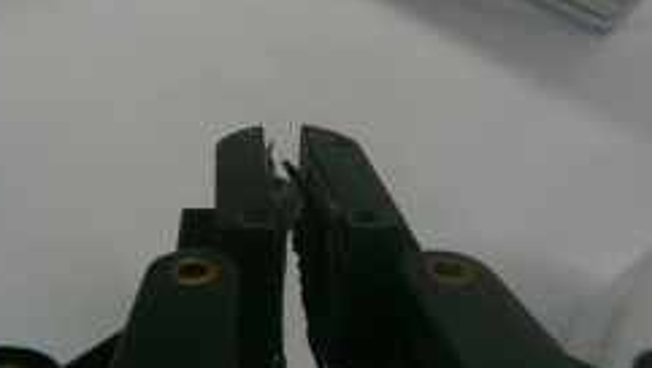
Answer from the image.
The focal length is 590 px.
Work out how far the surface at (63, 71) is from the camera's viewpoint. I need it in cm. 21.0
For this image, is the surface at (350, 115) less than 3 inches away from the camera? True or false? False.
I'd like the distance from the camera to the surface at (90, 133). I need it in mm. 199
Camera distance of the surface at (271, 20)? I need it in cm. 23.2
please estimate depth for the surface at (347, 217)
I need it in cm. 8.0
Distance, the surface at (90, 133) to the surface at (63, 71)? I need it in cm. 3.2
